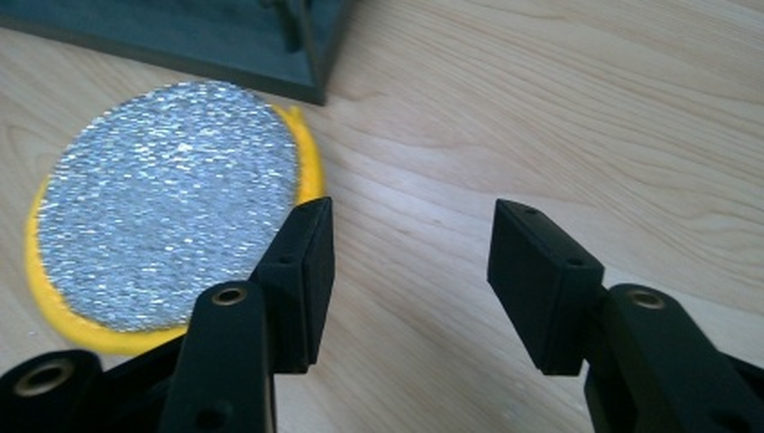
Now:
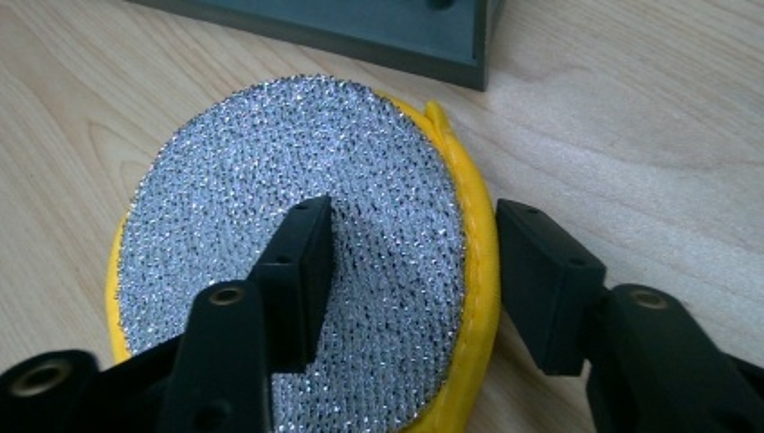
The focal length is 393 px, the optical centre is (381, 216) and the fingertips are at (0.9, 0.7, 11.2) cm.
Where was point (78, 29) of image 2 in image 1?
[8, 57]
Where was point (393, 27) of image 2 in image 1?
[258, 62]
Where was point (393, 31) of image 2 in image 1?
[263, 66]
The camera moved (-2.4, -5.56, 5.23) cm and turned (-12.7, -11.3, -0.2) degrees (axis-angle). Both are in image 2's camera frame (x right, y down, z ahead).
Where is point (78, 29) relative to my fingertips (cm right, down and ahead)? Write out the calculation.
Same point in image 1: (8, 57)
Lens distortion: small
With the camera's turn undone = (8, 57) rotated by (12.7, 11.3, 0.2) degrees = (103, -22)
Parallax in y = -22 − 29 = -51 px
Pixels from centre = -22 − 216 = -238 px
Depth = (focal length × move down − pixels from centre × move ahead) ÷ parallax = (393 × (-5.56) − (-238) × 5.23) ÷ (-51) = (-2185.08 − (-1244.74)) ÷ (-51) = -940.34 ÷ (-51) = 18.4 cm
Right of the camera ≈ -14.3 cm
Down from the camera ≈ -8.8 cm
Offset = (right, down, depth) − fingertips = (-14.3, -8.8, 18.4) − (0.9, 0.7, 11.2) = (-15.2, -9.5, 7.2) cm
Between the fingers? no
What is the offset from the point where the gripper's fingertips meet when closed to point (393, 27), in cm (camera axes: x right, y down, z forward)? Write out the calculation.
Same point in image 1: (258, 62)
Lens distortion: small
With the camera's turn undone = (258, 62) rotated by (12.7, 11.3, 0.2) degrees = (331, -41)
Parallax in y = -41 − 27 = -68 px
Pixels from centre = -41 − 216 = -257 px
Depth = (focal length × move down − pixels from centre × move ahead) ÷ parallax = (393 × (-5.56) − (-257) × 5.23) ÷ (-68) = (-2185.08 − (-1344.11)) ÷ (-68) = -840.97 ÷ (-68) = 12.4 cm
Right of the camera = (x − centre x) × depth ÷ focal length = (393 − 381) × 12.4 ÷ 393 = 0.4 cm
Down from the camera = (y − centre y) × depth ÷ focal length = (27 − 216) × 12.4 ÷ 393 = -6.0 cm
Offset = (right, down, depth) − fingertips = (0.4, -6.0, 12.4) − (0.9, 0.7, 11.2) = (-0.5, -6.7, 1.2) cm
Between the fingers? no
